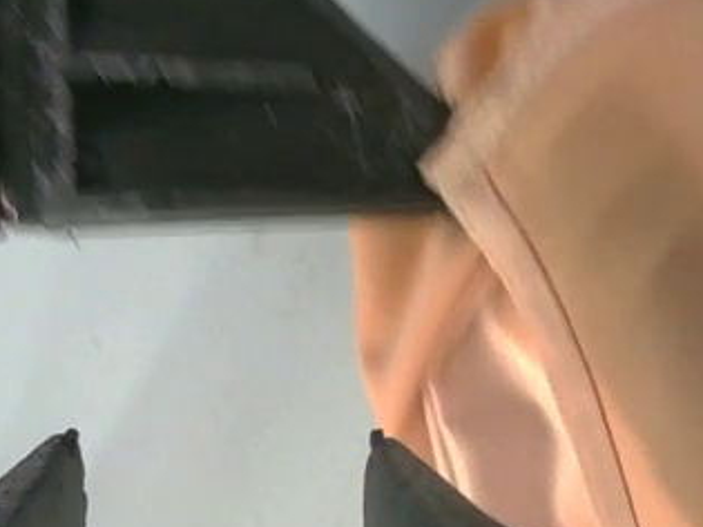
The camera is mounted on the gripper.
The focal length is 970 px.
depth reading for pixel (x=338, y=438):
22.4 cm
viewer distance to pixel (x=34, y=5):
14.5 cm
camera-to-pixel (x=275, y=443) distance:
24.1 cm
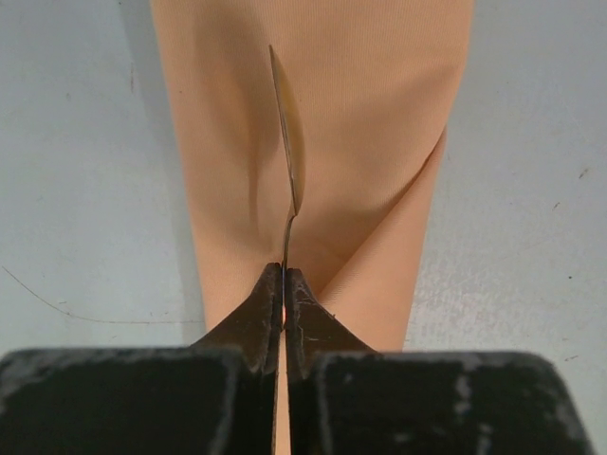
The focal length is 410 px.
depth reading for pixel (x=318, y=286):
16.8 cm
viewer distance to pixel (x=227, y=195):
15.4 cm
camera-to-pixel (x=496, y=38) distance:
13.5 cm
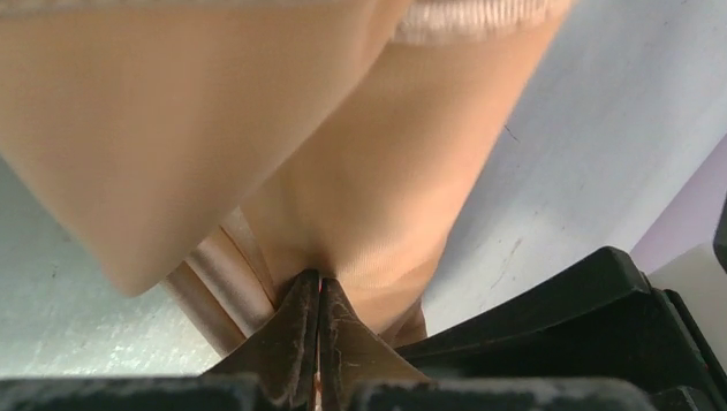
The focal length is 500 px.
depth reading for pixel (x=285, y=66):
7.6 cm
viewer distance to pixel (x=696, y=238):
81.0 cm
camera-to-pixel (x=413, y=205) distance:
13.0 cm
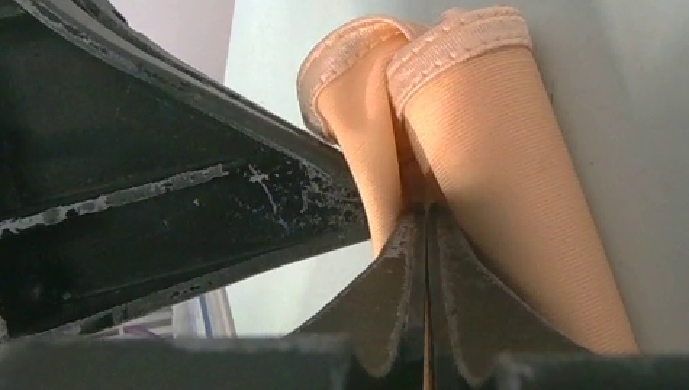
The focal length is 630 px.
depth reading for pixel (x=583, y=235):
10.0 cm
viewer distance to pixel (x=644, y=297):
9.8 cm
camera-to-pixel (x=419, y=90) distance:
10.6 cm
